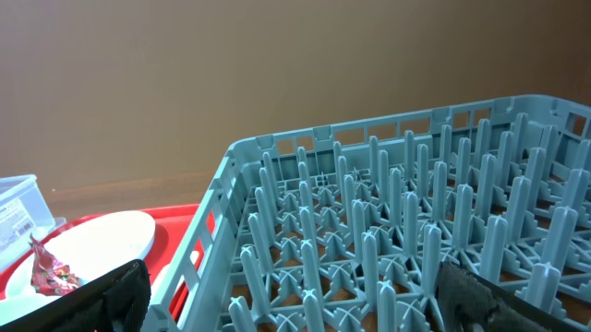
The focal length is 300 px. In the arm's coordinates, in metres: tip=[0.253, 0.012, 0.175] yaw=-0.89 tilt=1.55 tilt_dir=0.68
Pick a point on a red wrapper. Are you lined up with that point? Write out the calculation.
Red wrapper: pixel (54, 280)
Where the gripper would land if lowered straight down: below the image
Error right in the image ≈ -0.312 m
Error up in the image ≈ 0.184 m
Image right, in the arm's axes = (cos(yaw), sin(yaw)) = (cos(-0.89), sin(-0.89)) = (0.629, -0.777)
Image up, in the arm's axes = (-sin(yaw), cos(yaw)) = (0.777, 0.629)
Move = error right * image right + error up * image up = -0.312 * (0.629, -0.777) + 0.184 * (0.777, 0.629) = (-0.053, 0.358) m
Goal = tip + move = (0.253, 0.012) + (-0.053, 0.358) = (0.200, 0.370) m
Distance to move = sqrt((-0.053)^2 + 0.358^2) = 0.362 m
Lined up (within 0.02 m)? 0.362 >= 0.02, so no
